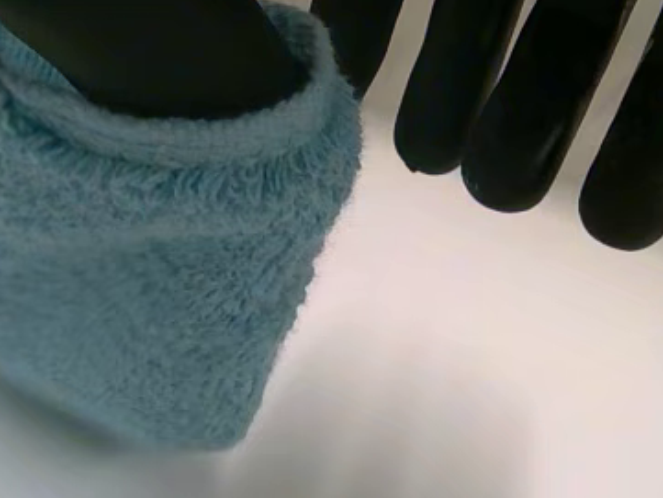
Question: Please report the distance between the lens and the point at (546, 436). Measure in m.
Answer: 0.404 m

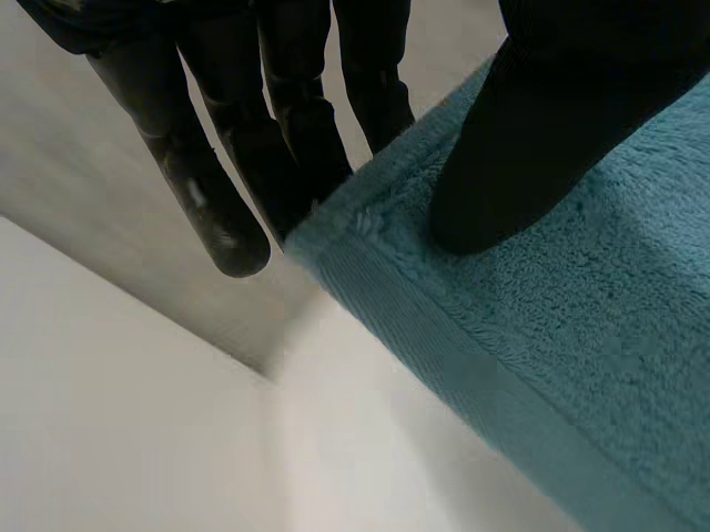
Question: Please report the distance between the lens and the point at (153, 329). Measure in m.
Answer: 0.530 m

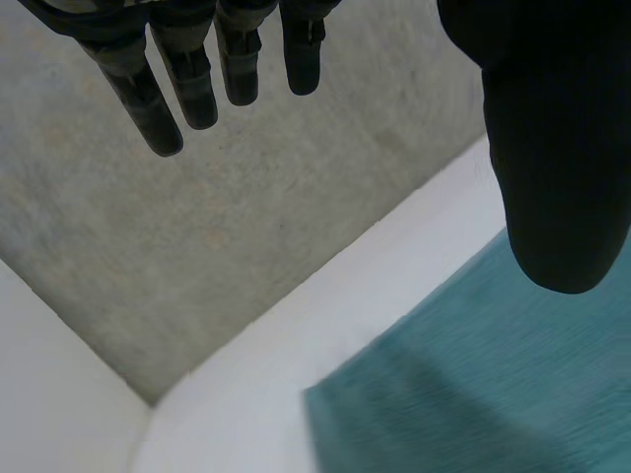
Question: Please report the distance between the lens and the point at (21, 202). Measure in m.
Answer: 0.570 m

